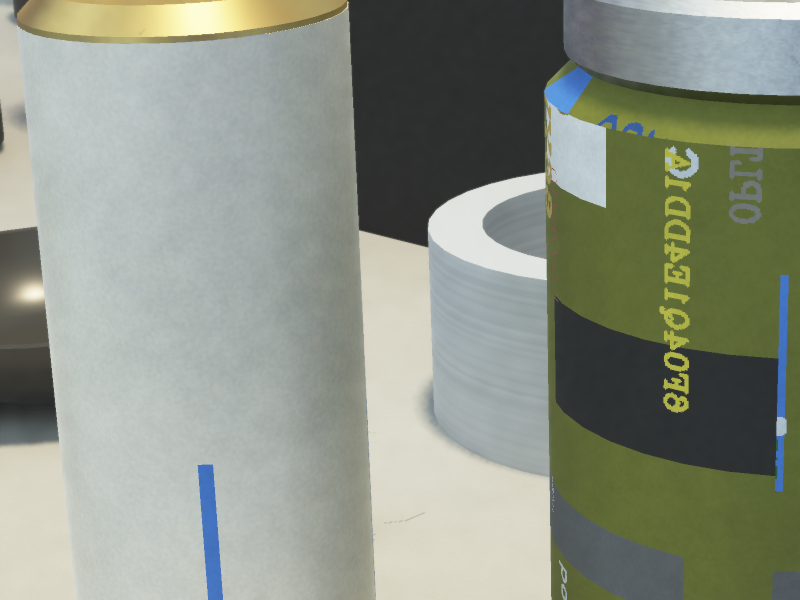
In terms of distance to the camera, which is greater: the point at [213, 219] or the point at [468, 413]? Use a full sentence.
Given the point at [213, 219] and the point at [468, 413], the farther one from the lens is the point at [468, 413].
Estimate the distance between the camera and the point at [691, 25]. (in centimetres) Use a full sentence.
By my estimate, the point at [691, 25] is 28.0 cm from the camera.
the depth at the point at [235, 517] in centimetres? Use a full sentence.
The range from the camera to the point at [235, 517] is 31.2 cm.
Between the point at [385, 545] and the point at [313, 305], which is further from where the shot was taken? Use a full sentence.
Out of the point at [313, 305] and the point at [385, 545], the one further from the camera is the point at [385, 545].
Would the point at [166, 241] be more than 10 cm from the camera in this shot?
yes
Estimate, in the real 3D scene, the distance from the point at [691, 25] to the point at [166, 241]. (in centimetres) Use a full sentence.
The straight-line distance between the point at [691, 25] and the point at [166, 241] is 8.5 cm.
